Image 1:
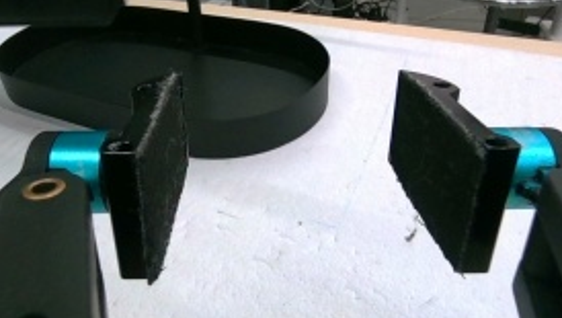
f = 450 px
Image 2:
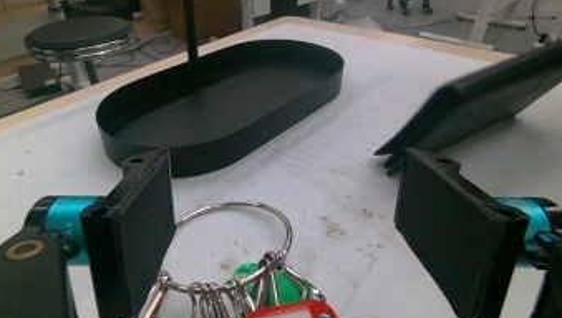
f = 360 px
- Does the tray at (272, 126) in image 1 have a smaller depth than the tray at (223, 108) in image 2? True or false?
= true
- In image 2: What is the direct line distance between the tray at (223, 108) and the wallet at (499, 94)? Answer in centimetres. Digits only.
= 25.0
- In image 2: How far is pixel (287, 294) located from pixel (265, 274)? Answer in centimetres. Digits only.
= 1.7
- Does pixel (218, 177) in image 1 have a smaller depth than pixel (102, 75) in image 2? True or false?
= true
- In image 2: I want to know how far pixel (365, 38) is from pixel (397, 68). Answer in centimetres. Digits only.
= 13.2
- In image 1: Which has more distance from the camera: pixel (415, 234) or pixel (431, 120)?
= pixel (415, 234)
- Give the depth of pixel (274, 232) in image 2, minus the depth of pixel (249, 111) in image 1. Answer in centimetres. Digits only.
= -8.4
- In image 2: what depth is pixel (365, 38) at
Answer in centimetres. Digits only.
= 59.4
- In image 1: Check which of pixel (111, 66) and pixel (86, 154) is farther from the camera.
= pixel (111, 66)
